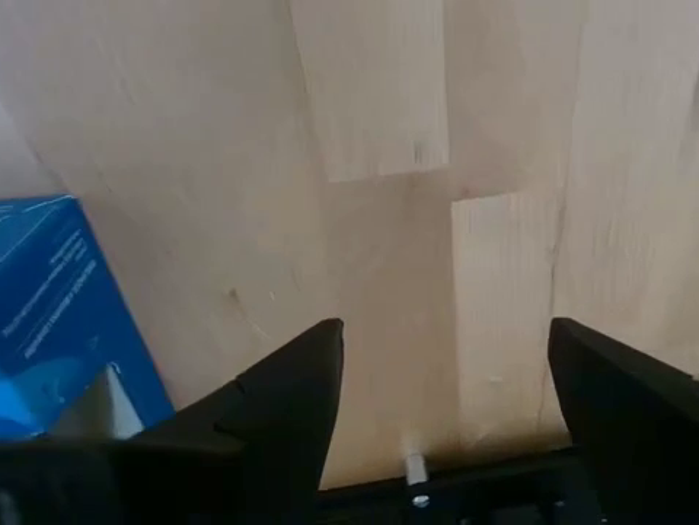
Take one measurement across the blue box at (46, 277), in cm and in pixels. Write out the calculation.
True span ≈ 7.4 cm
Opposite edges: (40, 198), (57, 418)
Span in pixels = sqrt((57 - 40)^2 + (418 - 198)^2) = 221 px
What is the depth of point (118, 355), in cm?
18.7
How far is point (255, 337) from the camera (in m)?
0.215
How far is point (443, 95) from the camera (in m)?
0.164
